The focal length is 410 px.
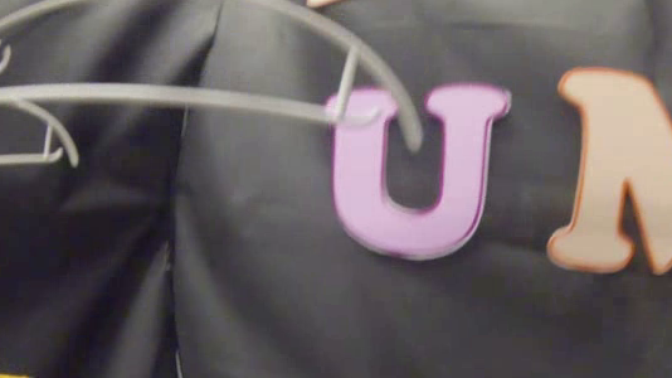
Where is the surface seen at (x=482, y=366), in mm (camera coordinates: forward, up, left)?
(499, -286, -213)

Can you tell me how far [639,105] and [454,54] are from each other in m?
0.279

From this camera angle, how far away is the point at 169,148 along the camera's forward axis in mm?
809

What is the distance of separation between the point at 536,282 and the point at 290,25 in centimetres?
70.2

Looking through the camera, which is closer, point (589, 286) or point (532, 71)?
point (589, 286)

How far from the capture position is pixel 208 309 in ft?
2.473

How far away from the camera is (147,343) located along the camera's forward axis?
28.57 inches

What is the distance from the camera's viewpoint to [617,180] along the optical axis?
1.375 ft

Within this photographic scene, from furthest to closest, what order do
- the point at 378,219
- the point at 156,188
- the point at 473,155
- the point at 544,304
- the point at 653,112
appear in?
1. the point at 156,188
2. the point at 378,219
3. the point at 473,155
4. the point at 544,304
5. the point at 653,112

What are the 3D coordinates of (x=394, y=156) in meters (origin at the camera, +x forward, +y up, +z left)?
(0.621, 0.058, -0.089)

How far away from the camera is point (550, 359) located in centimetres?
44.8

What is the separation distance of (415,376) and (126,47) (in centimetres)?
86.6

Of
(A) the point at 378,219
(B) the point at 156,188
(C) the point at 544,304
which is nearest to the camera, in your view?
(C) the point at 544,304

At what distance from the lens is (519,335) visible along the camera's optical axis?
1.574 feet

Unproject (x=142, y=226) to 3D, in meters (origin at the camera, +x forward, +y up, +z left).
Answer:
(0.769, -0.061, 0.402)

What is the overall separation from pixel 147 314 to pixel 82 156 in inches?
15.34

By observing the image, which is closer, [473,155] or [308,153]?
[473,155]

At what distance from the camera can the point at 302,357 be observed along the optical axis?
0.649 meters

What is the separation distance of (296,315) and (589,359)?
488 millimetres

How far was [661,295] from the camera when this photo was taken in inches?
15.02

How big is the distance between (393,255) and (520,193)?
220mm

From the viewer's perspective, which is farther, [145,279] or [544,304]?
[145,279]

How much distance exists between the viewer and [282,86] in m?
0.743
